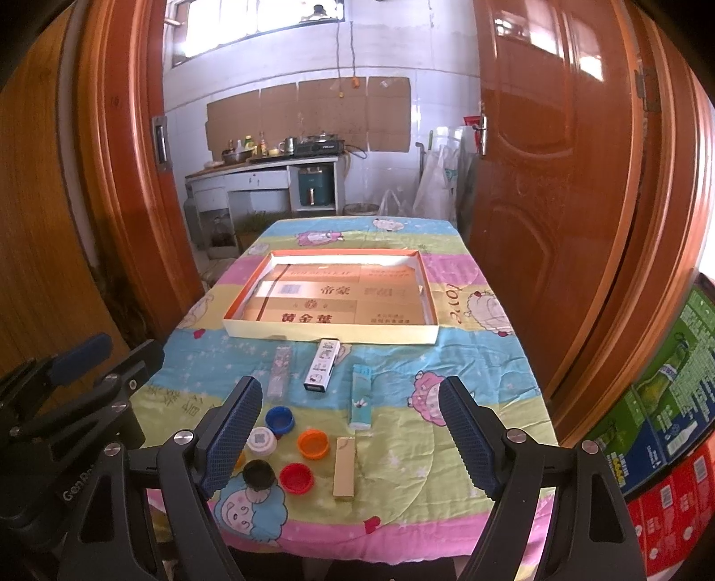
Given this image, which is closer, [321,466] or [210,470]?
[210,470]

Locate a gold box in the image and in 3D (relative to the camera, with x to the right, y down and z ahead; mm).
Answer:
(344, 467), at (-12, 164, 218)

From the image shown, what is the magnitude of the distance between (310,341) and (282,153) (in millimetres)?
2036

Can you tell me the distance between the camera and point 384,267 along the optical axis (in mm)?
529

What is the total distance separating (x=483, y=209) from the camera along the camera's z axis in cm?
104.9

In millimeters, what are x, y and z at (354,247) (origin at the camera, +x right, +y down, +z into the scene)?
(-8, -99, 626)

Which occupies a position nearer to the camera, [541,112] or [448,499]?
[448,499]

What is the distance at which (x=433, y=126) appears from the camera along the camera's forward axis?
1.894 meters

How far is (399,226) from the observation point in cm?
75.0

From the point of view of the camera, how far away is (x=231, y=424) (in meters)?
0.080

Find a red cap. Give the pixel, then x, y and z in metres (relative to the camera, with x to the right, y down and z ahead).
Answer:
(295,477), at (-0.056, 0.169, 0.205)

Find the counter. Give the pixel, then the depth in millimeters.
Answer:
(470, 358), 332 millimeters

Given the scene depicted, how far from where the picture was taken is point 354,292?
1.485 feet

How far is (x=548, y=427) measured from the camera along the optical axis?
0.231 metres

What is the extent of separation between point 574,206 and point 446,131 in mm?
1821

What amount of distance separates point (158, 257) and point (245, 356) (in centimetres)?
22.2

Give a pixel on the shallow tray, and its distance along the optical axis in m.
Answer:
[330, 332], 0.356 m

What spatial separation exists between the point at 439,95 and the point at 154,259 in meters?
2.282

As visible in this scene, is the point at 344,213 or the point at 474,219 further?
the point at 344,213

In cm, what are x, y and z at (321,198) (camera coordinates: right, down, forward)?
(-25.9, -66.4, 190.0)

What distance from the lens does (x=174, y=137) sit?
199.6cm

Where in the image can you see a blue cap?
(278, 421)

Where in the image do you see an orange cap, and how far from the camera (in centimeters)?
(312, 443), 23.6 centimeters
